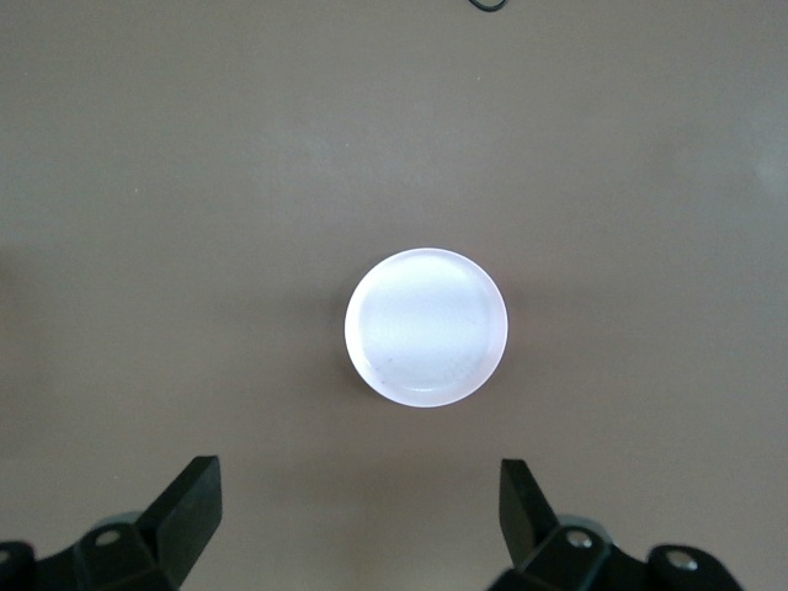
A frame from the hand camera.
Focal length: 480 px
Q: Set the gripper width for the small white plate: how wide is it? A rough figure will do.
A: 184 millimeters.
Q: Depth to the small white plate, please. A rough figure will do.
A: 558 millimeters.
